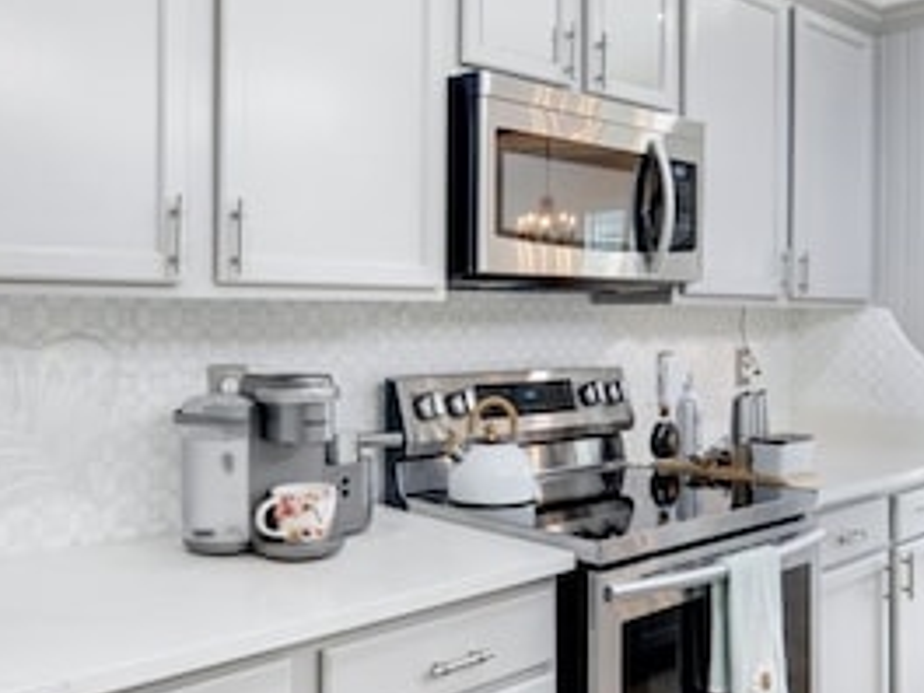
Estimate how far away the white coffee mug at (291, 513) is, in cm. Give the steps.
Edges: (254, 514), (337, 514)
Actual size ≈ 14.5 cm
Size in pixels = 337 - 254 = 83 px
Focal length ≈ 1040 px
Distance = focal length · actual size / size in pixels = 1040 · 14.5 / 83 = 181.7 cm
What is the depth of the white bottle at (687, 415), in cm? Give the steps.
Edges: (687, 372), (689, 457)
Actual size ≈ 24.7 cm
Size in pixels = √((689 - 687)² + (457 - 372)²) = 85 px
Distance = focal length · actual size / size in pixels = 1040 · 24.7 / 85 = 302.2 cm
